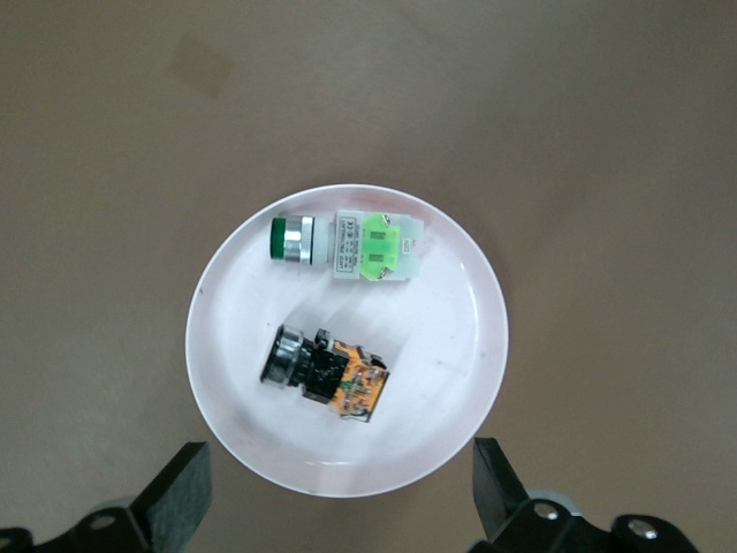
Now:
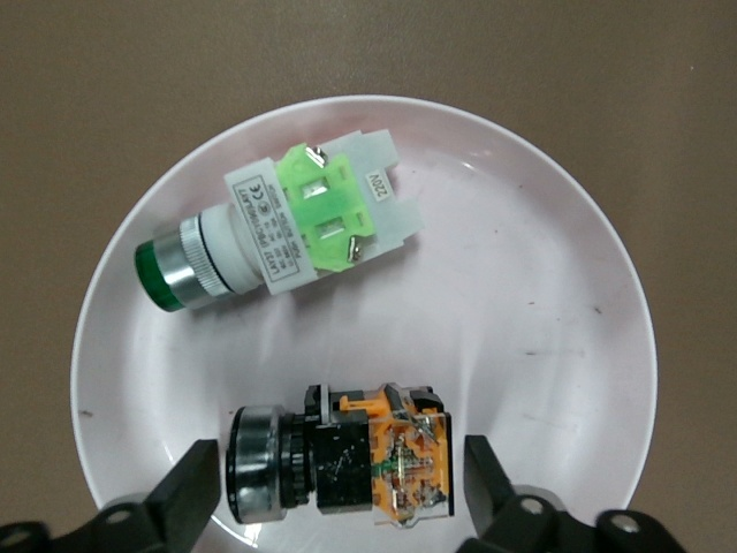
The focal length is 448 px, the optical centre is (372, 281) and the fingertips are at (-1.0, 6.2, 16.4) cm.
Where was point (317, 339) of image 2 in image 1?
[333, 306]
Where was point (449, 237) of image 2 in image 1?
[427, 285]
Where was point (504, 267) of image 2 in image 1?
[447, 313]
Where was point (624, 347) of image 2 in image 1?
[486, 379]
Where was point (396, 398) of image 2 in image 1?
[362, 354]
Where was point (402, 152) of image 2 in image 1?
[424, 232]
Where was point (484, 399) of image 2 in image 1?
[405, 376]
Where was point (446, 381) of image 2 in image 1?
[390, 357]
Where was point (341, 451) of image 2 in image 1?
[330, 367]
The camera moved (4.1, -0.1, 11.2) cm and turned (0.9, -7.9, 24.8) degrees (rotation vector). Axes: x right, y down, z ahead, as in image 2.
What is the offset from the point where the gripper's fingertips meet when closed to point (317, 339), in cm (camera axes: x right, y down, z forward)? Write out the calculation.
Same point in image 1: (333, 306)
Lens distortion: small
Without the rotation = (333, 306) rotated by (-0.9, 7.9, -24.8) degrees = (409, 314)
Disparity in x = 409 − 317 = 92 px
Pixels from centre = 409 − 372 = 37 px
Depth = (focal length × move right − pixels from centre × move ahead) / disparity = (448 × 4.1 − 37 × 11.2) / 92 = (1836.8 − 414.4) / 92 = 1422.4 / 92 = 15.5 cm
Right of the camera = (x − centre x) × depth / focal length = (317 − 372) × 15.5 / 448 = -1.9 cm
Down from the camera = (y − centre y) × depth / focal length = (339 − 281) × 15.5 / 448 = 2.0 cm
Offset = (right, down, depth) − fingertips = (-1.9, 2.0, 15.5) − (-1.0, 6.2, 16.4) = (-0.9, -4.2, -0.9) cm
Between the fingers? no
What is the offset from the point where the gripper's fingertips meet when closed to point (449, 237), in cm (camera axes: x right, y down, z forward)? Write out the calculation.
Same point in image 1: (427, 285)
Lens distortion: small
Without the rotation = (427, 285) rotated by (-0.9, 7.9, -24.8) degrees = (487, 255)
Disparity in x = 487 − 449 = 38 px
Pixels from centre = 487 − 372 = 115 px
Depth = (focal length × move right − pixels from centre × move ahead) / disparity = (448 × 4.1 − 115 × 11.2) / 38 = (1836.8 − 1288) / 38 = 548.8 / 38 = 14.4 cm
Right of the camera = (x − centre x) × depth / focal length = (449 − 372) × 14.4 / 448 = 2.5 cm
Down from the camera = (y − centre y) × depth / focal length = (237 − 281) × 14.4 / 448 = -1.4 cm
Offset = (right, down, depth) − fingertips = (2.5, -1.4, 14.4) − (-1.0, 6.2, 16.4) = (3.5, -7.6, -2.0) cm
Between the fingers? no
